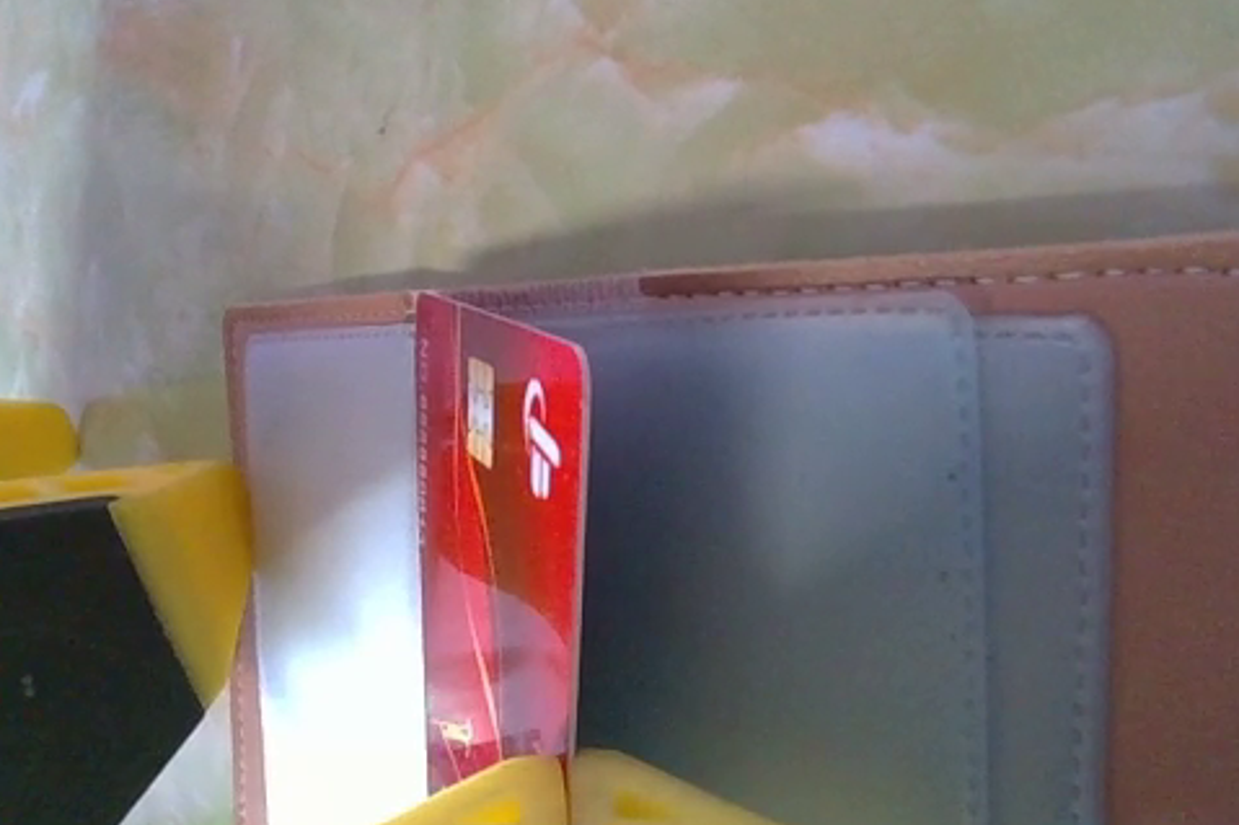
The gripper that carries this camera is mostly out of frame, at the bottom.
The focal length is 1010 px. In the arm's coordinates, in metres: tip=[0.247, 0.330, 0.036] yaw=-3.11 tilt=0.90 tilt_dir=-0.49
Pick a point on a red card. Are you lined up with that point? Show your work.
Red card: pixel (503, 541)
Where the gripper would land, going straight down: (706, 747)
Offset right in the picture ~ -0.015 m
Offset up in the picture ~ 0.021 m
Picture right, in the arm's axes = (cos(yaw), sin(yaw)) = (cos(-3.11), sin(-3.11)) = (-1.000, -0.032)
Picture up, in the arm's axes = (-sin(yaw), cos(yaw)) = (0.032, -1.000)
Move = offset right * picture right + offset up * picture up = -0.015 * (-1.000, -0.032) + 0.021 * (0.032, -1.000) = (0.016, -0.021) m
Goal = tip + move = (0.247, 0.330) + (0.016, -0.021) = (0.263, 0.309) m
Distance to move = sqrt(0.016**2 + (-0.021)**2) = 0.026 m
Lined up (within 0.02 m)? 0.026 >= 0.02, so no
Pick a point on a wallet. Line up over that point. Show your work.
Wallet: pixel (1185, 645)
Where the gripper would land, going straight down: (706, 747)
Offset right in the picture ~ 0.045 m
Offset up in the picture ~ 0.018 m
Picture right, in the arm's axes = (cos(yaw), sin(yaw)) = (cos(-3.11), sin(-3.11)) = (-1.000, -0.032)
Picture up, in the arm's axes = (-sin(yaw), cos(yaw)) = (0.032, -1.000)
Move = offset right * picture right + offset up * picture up = 0.045 * (-1.000, -0.032) + 0.018 * (0.032, -1.000) = (-0.044, -0.019) m
Goal = tip + move = (0.247, 0.330) + (-0.044, -0.019) = (0.203, 0.311) m
Distance to move = sqrt((-0.044)**2 + (-0.019)**2) = 0.048 m
Lined up already (within 0.02 m)? 0.048 >= 0.02, so no
